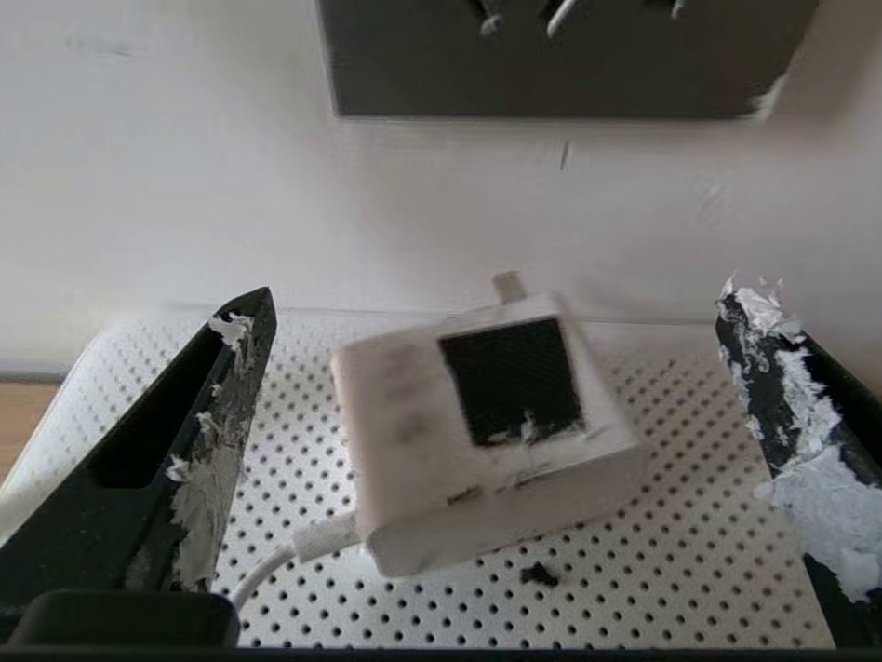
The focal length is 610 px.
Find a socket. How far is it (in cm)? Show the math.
Pixel: (558, 57)
Opposite edges: (327, 57), (795, 57)
Apparent size = 795 - 327 = 468 px
Real size ≈ 9.2 cm
Distance = focal length * real size / apparent size = 610 * 9.2 / 468 = 12.0 cm
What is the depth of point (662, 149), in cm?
14.0
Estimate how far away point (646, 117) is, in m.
0.129
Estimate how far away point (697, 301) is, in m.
0.177
